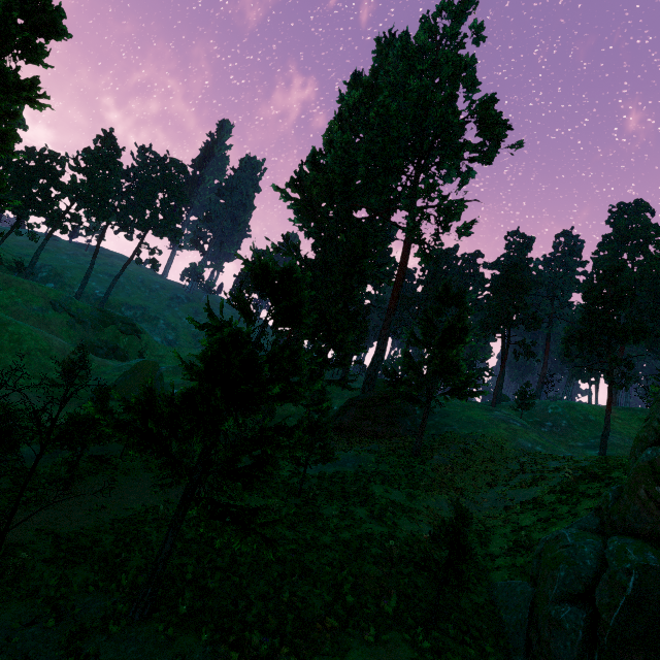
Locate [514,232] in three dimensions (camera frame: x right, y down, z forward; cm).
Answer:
(3811, -2017, 6831)

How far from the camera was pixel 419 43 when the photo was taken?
133 feet

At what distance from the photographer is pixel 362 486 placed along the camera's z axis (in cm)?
2128

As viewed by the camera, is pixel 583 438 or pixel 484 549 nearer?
pixel 484 549

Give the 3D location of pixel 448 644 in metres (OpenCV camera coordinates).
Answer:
(3.47, 9.22, 9.69)

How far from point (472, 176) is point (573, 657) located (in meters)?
45.8

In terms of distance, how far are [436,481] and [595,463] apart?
10721 millimetres

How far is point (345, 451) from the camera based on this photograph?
27562 millimetres

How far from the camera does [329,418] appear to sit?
1596 inches

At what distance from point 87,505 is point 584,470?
29.5 metres

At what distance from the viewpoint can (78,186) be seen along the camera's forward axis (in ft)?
180

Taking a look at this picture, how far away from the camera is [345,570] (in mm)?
11531

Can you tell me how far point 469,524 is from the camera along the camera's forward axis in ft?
35.4

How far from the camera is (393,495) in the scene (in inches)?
813

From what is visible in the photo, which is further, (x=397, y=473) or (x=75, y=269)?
(x=75, y=269)

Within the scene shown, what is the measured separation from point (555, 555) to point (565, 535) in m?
0.73

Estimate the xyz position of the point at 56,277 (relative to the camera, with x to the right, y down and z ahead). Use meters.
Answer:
(-56.99, -10.84, 68.69)

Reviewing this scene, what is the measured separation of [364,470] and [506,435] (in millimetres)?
19429

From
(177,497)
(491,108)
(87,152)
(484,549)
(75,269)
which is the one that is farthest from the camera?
(75,269)

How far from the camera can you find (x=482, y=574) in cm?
1402

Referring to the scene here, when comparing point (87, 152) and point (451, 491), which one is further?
point (87, 152)

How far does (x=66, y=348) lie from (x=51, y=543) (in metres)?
38.5

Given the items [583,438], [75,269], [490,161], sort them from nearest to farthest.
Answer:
[490,161] → [583,438] → [75,269]
